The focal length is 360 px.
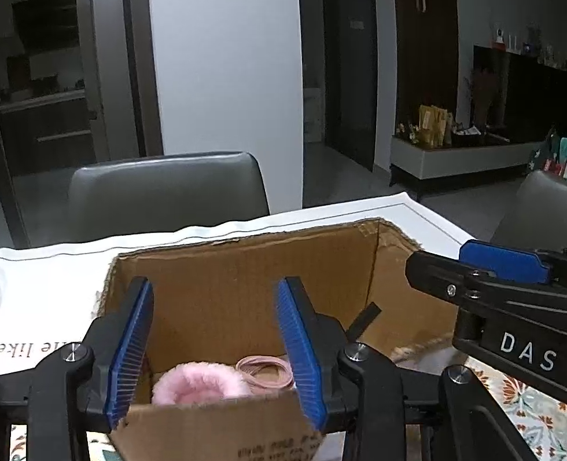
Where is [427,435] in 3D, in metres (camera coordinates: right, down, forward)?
(0.041, 0.055, 0.079)

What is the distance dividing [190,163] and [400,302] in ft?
1.529

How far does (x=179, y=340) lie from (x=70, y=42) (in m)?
3.462

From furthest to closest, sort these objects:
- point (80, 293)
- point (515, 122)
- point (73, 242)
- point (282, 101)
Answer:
point (515, 122), point (282, 101), point (73, 242), point (80, 293)

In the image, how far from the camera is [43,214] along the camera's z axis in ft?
6.906

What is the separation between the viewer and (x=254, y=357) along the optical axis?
12.96 inches

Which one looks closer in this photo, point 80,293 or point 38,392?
point 38,392

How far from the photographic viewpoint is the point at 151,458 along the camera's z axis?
163 mm

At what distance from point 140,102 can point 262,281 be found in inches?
46.29

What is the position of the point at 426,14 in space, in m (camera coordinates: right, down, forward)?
(1.166, -1.557, 2.187)

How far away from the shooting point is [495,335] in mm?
94

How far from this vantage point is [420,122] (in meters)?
2.391

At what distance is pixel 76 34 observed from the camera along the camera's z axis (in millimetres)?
2525

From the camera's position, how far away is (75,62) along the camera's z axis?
8.821ft

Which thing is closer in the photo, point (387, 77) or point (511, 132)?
point (387, 77)

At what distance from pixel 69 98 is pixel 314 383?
11.078ft

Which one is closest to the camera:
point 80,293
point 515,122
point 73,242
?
point 80,293

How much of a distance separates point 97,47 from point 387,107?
211.4 centimetres

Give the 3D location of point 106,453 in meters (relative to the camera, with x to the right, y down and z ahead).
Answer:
(-0.142, 0.203, 0.241)

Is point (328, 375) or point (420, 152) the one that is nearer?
point (328, 375)

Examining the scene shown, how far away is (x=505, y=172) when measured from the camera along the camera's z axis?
2769 mm

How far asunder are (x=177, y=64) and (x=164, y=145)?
32.6 cm

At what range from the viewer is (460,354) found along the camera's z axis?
0.202 metres
